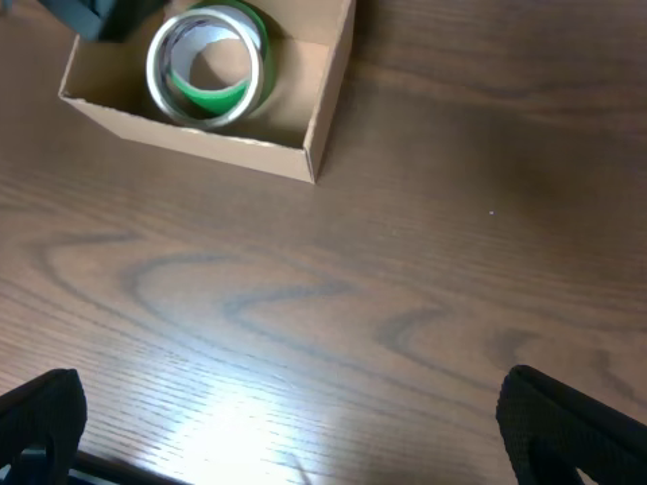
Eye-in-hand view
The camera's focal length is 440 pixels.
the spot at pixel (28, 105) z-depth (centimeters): 41
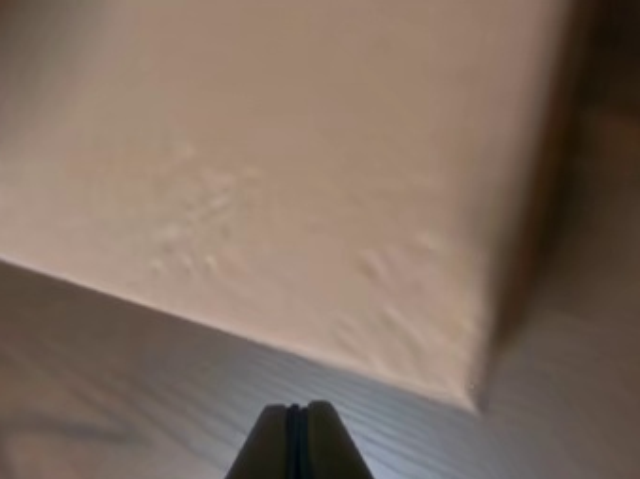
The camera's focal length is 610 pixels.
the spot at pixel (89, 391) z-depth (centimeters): 32
